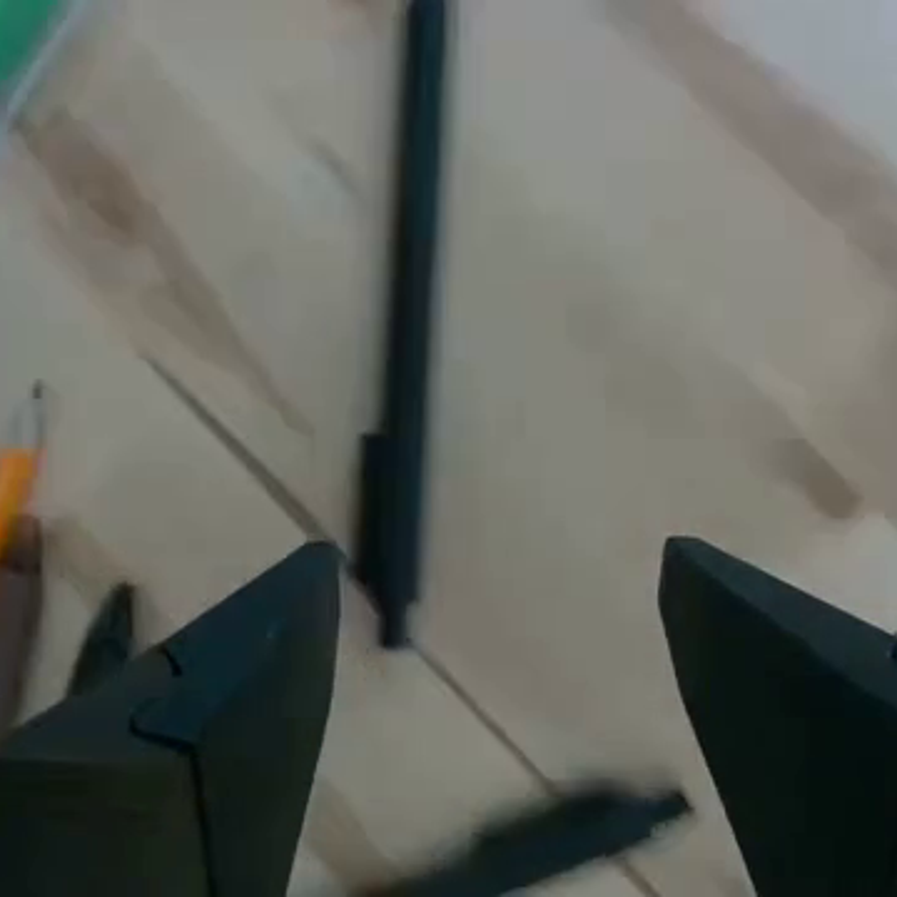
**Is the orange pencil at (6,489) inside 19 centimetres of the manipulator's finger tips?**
yes

